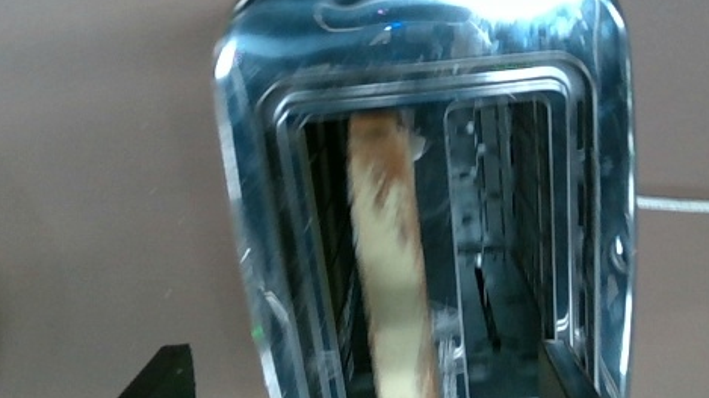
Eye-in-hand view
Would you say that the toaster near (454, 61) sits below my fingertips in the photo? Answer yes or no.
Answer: no
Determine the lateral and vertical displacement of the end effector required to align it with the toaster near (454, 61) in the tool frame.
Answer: right: 2.8 cm; up: 8.2 cm
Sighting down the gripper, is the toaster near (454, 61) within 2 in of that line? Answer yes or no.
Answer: no
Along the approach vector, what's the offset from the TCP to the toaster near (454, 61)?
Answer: around 4.4 cm
